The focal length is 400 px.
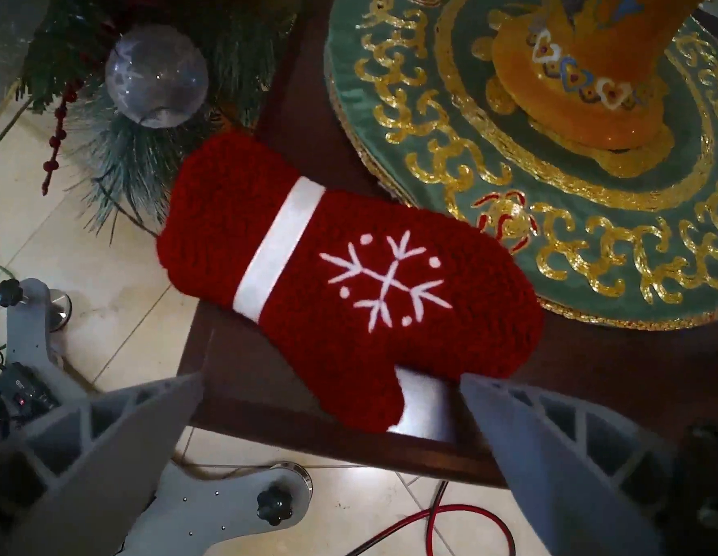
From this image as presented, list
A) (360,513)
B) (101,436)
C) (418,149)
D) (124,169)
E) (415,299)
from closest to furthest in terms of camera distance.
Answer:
(101,436)
(415,299)
(418,149)
(124,169)
(360,513)

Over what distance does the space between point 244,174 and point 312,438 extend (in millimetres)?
90

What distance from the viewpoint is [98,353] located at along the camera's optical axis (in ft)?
2.568

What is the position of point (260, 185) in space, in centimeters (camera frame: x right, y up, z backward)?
(-3.2, 3.0, -12.8)

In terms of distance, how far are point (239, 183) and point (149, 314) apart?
2.664ft

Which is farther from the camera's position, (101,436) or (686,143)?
(686,143)

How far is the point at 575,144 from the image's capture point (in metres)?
0.166

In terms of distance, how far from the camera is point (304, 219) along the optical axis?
0.413ft

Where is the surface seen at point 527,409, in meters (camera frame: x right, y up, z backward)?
(0.036, -0.028, -0.083)

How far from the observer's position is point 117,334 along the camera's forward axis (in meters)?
0.799

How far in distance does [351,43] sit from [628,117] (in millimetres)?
129

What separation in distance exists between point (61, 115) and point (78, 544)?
30.0cm

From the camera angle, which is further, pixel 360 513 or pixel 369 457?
pixel 360 513

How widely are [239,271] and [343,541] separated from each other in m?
0.751

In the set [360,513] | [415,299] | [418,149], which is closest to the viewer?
[415,299]

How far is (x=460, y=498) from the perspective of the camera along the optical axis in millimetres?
728

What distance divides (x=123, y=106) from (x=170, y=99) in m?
0.035

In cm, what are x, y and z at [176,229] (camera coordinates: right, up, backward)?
(-6.1, 1.6, -12.7)

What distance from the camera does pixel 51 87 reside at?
7.38 inches

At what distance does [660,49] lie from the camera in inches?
5.45

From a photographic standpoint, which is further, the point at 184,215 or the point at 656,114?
the point at 656,114

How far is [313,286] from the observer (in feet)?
0.397

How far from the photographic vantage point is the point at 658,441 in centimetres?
6.4
